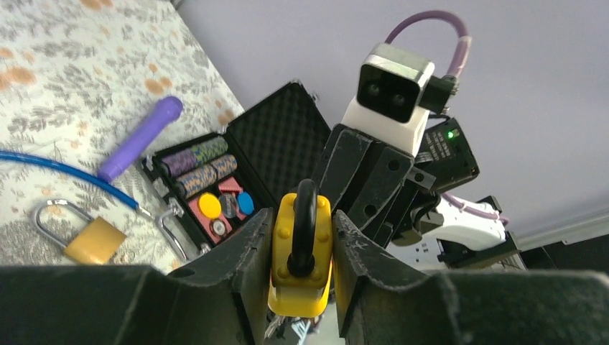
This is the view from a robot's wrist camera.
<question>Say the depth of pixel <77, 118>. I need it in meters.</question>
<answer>0.495 m</answer>
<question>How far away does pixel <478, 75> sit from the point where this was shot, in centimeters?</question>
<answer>69.1 cm</answer>
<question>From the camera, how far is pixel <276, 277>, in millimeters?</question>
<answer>118 mm</answer>
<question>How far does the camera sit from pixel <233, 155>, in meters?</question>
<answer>0.702 m</answer>
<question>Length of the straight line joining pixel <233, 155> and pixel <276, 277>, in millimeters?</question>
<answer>610 mm</answer>
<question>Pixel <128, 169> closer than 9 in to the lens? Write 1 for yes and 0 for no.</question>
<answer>0</answer>
